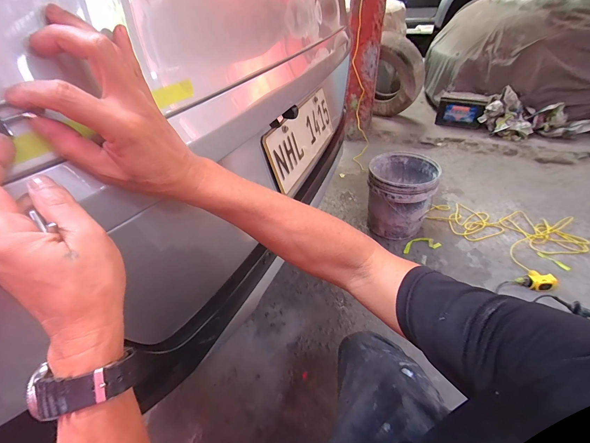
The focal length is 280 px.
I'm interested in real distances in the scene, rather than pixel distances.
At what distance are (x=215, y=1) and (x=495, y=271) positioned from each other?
1509mm

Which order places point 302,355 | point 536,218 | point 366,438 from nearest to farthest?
point 366,438
point 302,355
point 536,218

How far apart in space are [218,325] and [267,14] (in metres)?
1.074

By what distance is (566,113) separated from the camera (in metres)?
1.833

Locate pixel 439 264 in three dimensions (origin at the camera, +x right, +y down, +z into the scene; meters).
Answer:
(0.620, 0.185, 1.213)

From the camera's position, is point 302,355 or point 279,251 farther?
point 302,355

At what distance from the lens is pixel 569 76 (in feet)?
5.714

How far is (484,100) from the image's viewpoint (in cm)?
204.5

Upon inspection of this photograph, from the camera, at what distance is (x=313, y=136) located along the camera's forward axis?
751 millimetres

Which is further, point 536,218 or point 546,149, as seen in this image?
point 546,149

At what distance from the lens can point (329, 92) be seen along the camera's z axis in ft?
2.793

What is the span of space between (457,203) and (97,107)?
161.6 cm

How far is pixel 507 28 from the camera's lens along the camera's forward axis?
6.522ft

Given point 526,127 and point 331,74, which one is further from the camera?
point 526,127

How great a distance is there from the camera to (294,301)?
1132mm

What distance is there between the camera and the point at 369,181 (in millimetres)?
1231

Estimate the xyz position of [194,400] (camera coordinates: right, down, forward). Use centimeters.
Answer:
(-31.3, 55.8, 86.9)

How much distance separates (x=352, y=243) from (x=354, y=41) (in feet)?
6.084

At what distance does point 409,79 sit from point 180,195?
2.203m

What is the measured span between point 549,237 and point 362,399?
3.942 ft

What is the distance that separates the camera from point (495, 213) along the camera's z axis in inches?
56.03

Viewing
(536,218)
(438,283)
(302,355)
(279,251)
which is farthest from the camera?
(536,218)

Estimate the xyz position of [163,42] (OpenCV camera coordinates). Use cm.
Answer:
(-58.2, -79.0, 123.2)
